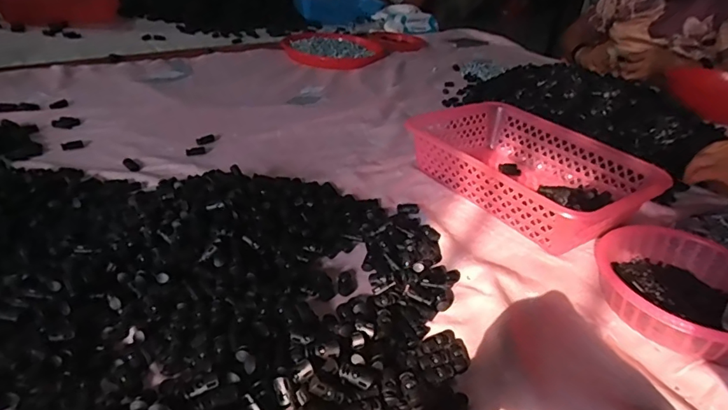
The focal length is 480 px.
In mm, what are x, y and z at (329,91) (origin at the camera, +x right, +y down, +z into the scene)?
(-67, -222, 955)

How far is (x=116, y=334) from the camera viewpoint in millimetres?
411

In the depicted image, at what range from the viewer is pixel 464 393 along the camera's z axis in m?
0.390

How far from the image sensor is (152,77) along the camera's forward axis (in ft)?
3.037

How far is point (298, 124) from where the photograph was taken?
814mm

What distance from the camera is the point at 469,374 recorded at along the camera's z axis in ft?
1.343

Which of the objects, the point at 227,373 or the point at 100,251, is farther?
the point at 100,251

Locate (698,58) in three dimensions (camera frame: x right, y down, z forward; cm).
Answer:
(82.0, -35.8, 118.8)

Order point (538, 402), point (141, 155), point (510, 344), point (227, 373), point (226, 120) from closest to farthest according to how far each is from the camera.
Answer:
1. point (227, 373)
2. point (538, 402)
3. point (510, 344)
4. point (141, 155)
5. point (226, 120)

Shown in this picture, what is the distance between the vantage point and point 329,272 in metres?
0.507

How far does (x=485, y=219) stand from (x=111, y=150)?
1.724ft

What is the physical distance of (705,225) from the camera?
616 millimetres

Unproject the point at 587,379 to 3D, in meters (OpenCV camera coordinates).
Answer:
(0.191, 0.149, 0.415)

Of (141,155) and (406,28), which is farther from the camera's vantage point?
(406,28)

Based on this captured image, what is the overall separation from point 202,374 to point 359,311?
14.8 cm

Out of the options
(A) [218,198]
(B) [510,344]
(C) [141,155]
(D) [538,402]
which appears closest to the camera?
(D) [538,402]

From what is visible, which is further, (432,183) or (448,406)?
(432,183)

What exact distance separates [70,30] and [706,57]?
1.500 metres

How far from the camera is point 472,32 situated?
1.472 m

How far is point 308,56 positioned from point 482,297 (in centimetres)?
77.9

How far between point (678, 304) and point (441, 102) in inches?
22.62

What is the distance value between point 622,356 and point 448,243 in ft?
0.665

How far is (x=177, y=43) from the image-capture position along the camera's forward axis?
3.688 ft
